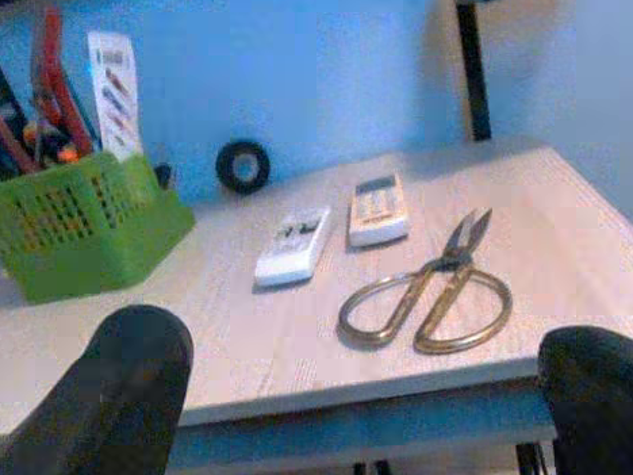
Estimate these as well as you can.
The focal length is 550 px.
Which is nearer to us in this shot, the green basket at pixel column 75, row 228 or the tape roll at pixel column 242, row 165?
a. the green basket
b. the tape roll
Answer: a
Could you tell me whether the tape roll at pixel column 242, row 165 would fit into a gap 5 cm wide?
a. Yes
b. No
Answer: b
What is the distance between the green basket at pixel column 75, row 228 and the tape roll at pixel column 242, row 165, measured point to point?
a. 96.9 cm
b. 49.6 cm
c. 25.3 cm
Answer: c
